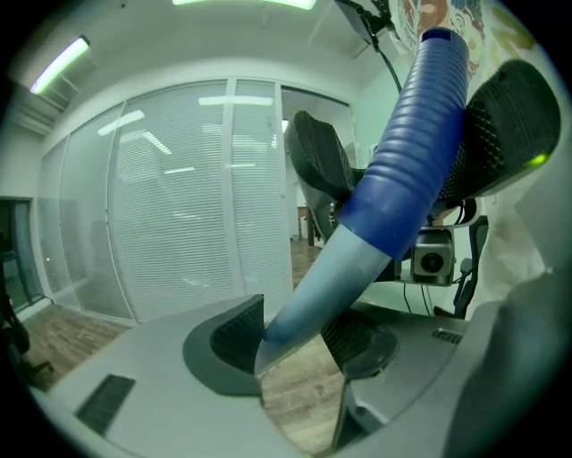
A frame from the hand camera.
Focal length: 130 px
<question>Quick one: depth of pixel <165, 259>, in cm?</question>
<answer>88.6</answer>
<question>how far is pixel <241, 193> from pixel <205, 292> in real life
(Unit: cm)</question>
<answer>91.1</answer>
<question>Need depth of pixel <273, 235> from the camera. (Unit: cm)</question>
<answer>115.7</answer>
<question>Where along the depth axis is pixel <234, 122>, counting from the camera, in cm?</question>
<answer>95.8</answer>
<question>Check whether the distance from the camera to pixel <210, 275> exceeds 50 cm. (Y/N)</question>
<answer>Y.</answer>
